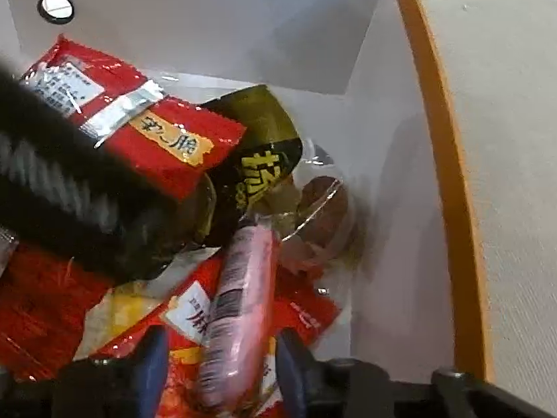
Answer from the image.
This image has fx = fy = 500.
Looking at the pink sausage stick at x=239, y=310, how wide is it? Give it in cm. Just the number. 2.2
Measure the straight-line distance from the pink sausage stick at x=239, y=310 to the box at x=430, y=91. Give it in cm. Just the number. 10.0
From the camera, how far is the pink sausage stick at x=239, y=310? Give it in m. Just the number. 0.169
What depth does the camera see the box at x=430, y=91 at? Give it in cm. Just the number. 15.6
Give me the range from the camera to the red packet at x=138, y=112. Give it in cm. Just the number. 17.1
